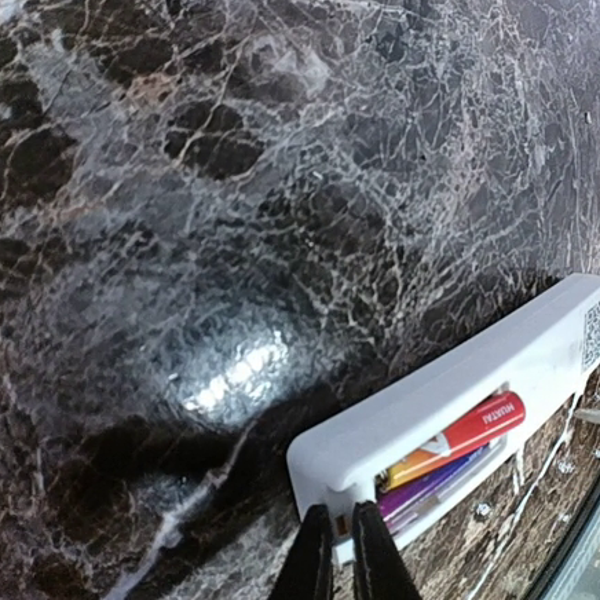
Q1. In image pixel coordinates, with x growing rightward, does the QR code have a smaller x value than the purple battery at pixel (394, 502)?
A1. no

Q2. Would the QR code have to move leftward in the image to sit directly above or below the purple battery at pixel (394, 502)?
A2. yes

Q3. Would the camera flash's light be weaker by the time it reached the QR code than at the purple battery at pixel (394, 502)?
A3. yes

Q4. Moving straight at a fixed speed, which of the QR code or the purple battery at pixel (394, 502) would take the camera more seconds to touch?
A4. the QR code

